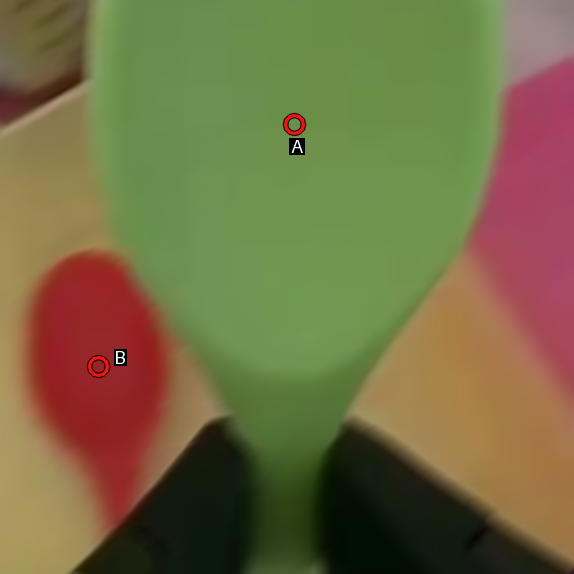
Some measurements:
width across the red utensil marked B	4.2 centimeters.
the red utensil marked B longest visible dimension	7.4 centimeters.
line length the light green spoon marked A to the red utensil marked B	17.1 centimeters.
